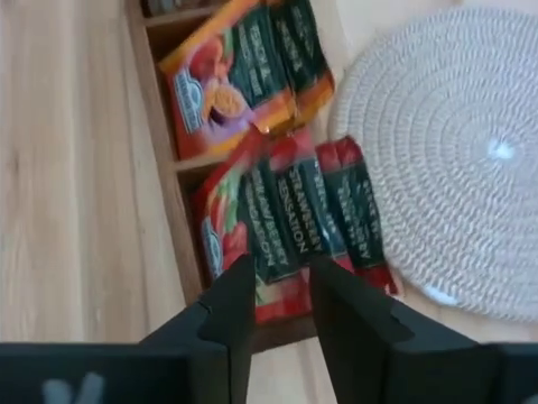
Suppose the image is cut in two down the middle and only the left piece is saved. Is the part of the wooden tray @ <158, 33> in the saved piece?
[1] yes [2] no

[1] yes

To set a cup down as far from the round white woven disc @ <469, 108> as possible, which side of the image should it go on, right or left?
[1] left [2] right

[1] left

